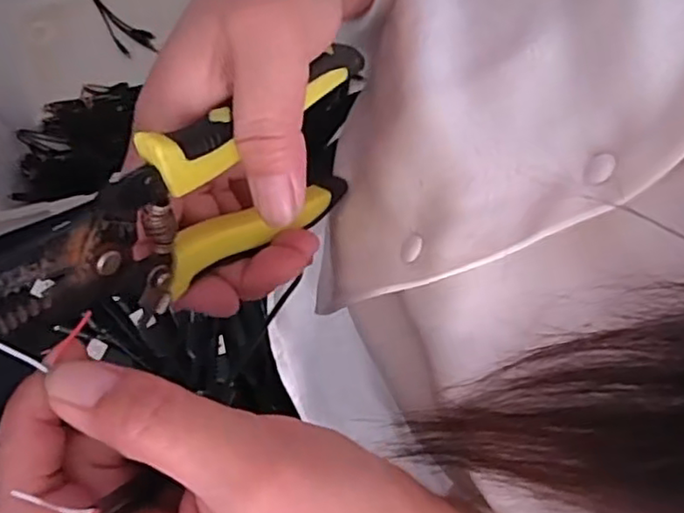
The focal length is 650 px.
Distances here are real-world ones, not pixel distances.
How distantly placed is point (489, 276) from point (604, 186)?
0.152ft

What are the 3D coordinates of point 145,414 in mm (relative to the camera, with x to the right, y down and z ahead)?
(-47, 38, 155)

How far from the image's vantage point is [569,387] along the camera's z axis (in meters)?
0.199

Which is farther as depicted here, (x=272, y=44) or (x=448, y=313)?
(x=448, y=313)

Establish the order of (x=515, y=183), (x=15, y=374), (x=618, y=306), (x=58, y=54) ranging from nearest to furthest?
(x=618, y=306)
(x=515, y=183)
(x=15, y=374)
(x=58, y=54)

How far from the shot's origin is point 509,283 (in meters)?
0.217

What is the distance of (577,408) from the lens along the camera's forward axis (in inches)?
7.70

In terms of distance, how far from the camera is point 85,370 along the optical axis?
0.546ft

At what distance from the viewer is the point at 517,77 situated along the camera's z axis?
226 mm

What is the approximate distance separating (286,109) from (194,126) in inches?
1.14

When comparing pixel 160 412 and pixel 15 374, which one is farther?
pixel 15 374

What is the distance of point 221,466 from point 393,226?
0.417 feet

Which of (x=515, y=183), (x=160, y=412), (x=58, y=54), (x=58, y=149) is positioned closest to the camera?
(x=160, y=412)

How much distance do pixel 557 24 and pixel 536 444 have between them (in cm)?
13.6

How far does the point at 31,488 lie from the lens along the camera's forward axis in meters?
0.153

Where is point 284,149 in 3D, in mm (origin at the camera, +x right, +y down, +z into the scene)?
(-17, -32, 200)

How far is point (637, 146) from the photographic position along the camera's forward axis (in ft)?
0.644

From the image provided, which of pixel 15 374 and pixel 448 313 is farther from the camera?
pixel 15 374

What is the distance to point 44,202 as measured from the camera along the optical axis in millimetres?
750

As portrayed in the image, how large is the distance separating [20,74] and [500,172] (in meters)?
0.922

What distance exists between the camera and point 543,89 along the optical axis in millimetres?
220

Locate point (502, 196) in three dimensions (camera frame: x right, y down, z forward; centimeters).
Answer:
(5.5, -2.0, 22.2)

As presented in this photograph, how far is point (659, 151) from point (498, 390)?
89 millimetres
